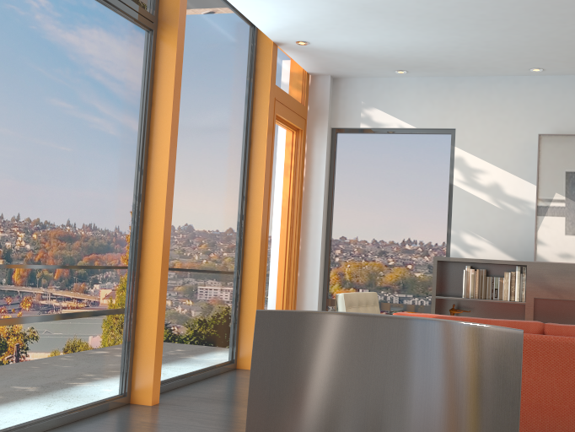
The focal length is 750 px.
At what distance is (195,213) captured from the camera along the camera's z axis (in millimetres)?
6196

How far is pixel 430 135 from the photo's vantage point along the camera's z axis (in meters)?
8.21

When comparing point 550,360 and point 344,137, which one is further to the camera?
point 344,137

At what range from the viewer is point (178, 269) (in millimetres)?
5947

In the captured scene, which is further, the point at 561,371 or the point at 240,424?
the point at 240,424

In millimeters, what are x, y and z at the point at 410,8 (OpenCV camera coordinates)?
(998, -1690, 6024)

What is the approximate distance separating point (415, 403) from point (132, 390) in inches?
165

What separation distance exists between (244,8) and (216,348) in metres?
2.97

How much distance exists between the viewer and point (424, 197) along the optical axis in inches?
322

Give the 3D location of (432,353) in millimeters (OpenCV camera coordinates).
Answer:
(266, 254, 1368)

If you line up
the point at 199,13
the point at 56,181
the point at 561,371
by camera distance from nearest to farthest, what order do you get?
the point at 561,371
the point at 56,181
the point at 199,13

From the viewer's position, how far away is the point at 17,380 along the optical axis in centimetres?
416

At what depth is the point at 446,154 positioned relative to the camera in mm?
8140

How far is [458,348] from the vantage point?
1338 millimetres

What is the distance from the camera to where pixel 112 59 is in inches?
194

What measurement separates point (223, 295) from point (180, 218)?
116cm

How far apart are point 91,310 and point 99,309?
0.29ft

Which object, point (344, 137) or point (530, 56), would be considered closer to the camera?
point (530, 56)

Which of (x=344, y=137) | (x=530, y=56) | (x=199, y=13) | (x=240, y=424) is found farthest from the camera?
(x=344, y=137)

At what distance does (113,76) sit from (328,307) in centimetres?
430

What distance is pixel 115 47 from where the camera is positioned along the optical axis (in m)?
4.95

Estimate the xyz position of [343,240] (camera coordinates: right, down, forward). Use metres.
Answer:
(0.64, 0.27, 8.43)

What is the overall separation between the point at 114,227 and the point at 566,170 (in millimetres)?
4709
